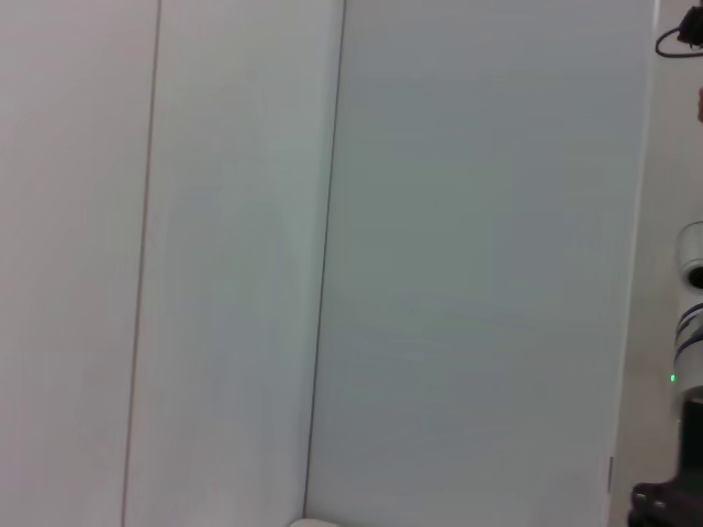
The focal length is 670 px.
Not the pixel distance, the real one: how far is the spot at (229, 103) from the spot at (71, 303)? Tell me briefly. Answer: 25.4 centimetres or so.
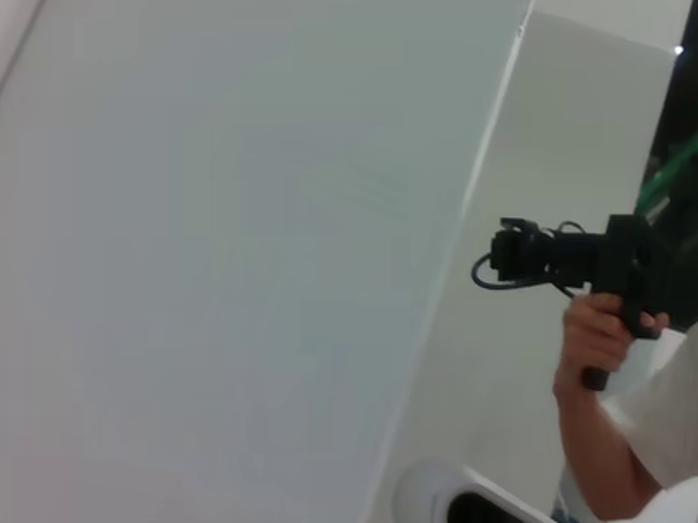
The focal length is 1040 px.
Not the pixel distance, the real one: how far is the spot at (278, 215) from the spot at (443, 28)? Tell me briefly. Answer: 20.9 centimetres or so.
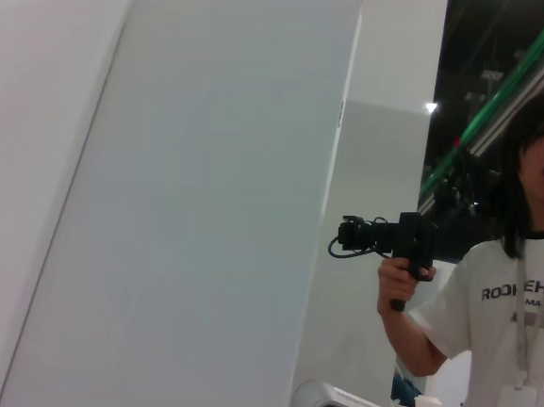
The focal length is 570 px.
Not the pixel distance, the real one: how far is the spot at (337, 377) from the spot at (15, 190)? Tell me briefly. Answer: 134.4 centimetres or so.
